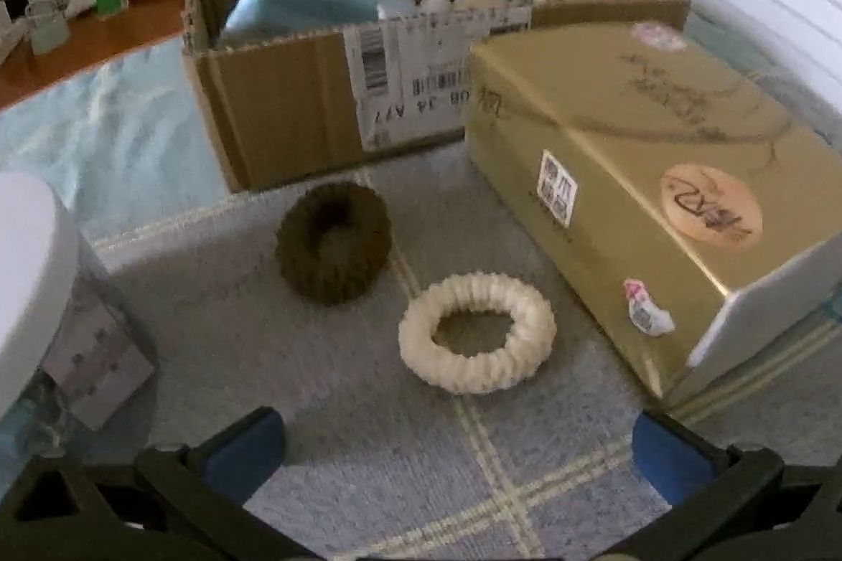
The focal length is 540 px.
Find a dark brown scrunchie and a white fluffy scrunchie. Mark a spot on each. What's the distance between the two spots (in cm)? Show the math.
Dark brown scrunchie: pixel (331, 282), depth ~ 17.3 cm
White fluffy scrunchie: pixel (527, 347), depth ~ 15.6 cm
Difference across the image ~ 6.5 cm
Depth difference = 17.3 - 15.6 = 1.7 cm
Distance = sqrt(difference across the image**2 + depth difference**2) = sqrt(6.5**2 + 1.7**2) = 6.7 cm
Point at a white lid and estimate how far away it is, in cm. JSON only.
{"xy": [0, 230], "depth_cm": 10.8}
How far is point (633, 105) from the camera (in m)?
0.154
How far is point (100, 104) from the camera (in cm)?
27.0
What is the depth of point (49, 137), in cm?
25.3
